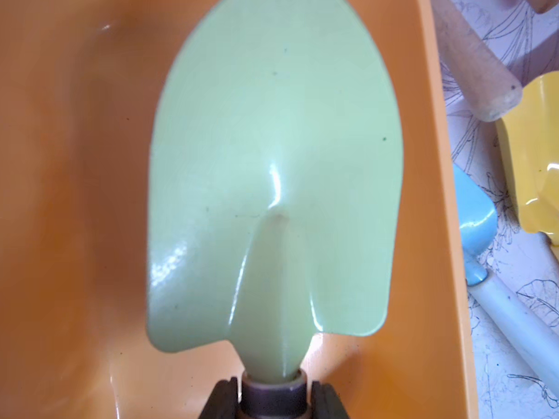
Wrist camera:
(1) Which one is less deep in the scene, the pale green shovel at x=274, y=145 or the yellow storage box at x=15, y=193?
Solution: The nearer one is the pale green shovel.
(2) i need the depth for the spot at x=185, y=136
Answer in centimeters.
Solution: 7.1 cm.
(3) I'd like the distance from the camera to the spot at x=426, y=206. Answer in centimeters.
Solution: It's roughly 12.6 cm from the lens.
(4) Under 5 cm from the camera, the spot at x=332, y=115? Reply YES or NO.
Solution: NO
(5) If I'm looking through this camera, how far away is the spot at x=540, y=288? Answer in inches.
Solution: 8.4 in from the camera.
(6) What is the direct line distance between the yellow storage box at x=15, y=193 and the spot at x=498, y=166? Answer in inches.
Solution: That's roughly 10.2 in.
